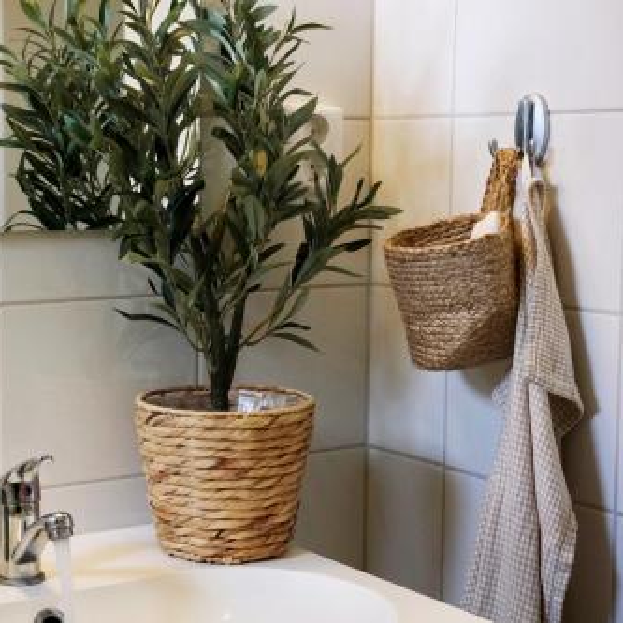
Question: What is the longest dimension of the wall-mounted woven basket seen at (x=461, y=281)?
Answer: Roughly 24 centimeters

Question: Give your best guess for how wide the wall-mounted woven basket seen at (x=461, y=281) is.
Answer: Roughly 14 centimeters

Question: The chrome faucet seen at (x=25, y=524) is how far from the wall-mounted woven basket seen at (x=461, y=281)?
Answer: Roughly 51 centimeters

